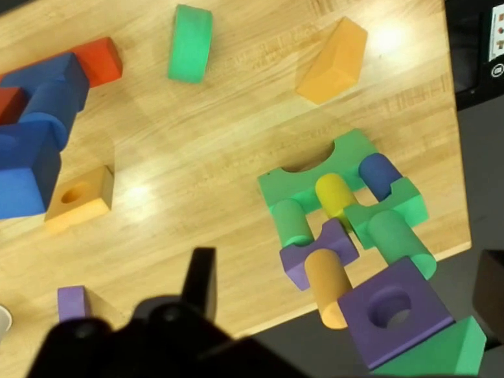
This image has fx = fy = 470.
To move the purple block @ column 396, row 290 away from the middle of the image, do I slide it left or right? right
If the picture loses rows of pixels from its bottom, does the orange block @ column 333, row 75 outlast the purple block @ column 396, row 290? yes
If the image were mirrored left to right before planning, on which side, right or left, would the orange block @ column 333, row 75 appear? left
